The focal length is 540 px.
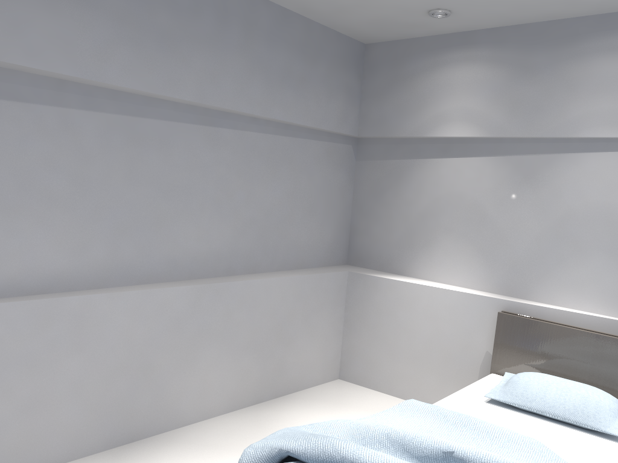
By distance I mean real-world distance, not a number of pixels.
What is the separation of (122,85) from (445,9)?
2.06 metres

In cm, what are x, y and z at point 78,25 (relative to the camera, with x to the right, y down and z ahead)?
(-111, -100, 258)

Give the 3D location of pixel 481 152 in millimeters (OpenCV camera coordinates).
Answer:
(1242, -568, 3859)

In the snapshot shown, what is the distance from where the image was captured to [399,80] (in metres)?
4.19

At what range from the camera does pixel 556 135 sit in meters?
3.46

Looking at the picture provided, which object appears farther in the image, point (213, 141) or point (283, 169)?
point (283, 169)

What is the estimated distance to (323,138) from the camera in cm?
425

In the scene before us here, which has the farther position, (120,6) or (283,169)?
(283,169)

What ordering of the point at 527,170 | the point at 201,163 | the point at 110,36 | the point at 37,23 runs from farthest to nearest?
the point at 527,170 > the point at 201,163 > the point at 110,36 > the point at 37,23

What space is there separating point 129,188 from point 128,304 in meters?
0.66

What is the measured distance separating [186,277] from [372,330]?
5.19ft

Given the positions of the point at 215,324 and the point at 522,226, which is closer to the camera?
the point at 215,324

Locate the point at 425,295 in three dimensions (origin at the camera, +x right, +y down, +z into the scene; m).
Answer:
(0.86, 0.47, 3.95)

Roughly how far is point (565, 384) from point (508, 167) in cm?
151

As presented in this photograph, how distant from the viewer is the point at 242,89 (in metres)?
3.42

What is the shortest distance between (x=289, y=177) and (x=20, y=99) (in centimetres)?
192

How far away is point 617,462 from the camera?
2.42 metres

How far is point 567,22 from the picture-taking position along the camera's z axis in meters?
3.41

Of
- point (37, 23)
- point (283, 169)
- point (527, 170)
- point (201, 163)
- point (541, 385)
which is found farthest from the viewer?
point (283, 169)

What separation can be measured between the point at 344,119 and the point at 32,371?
2.81 meters

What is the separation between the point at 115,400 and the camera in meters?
3.00

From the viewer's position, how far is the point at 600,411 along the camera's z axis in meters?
2.75

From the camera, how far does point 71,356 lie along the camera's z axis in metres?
2.79
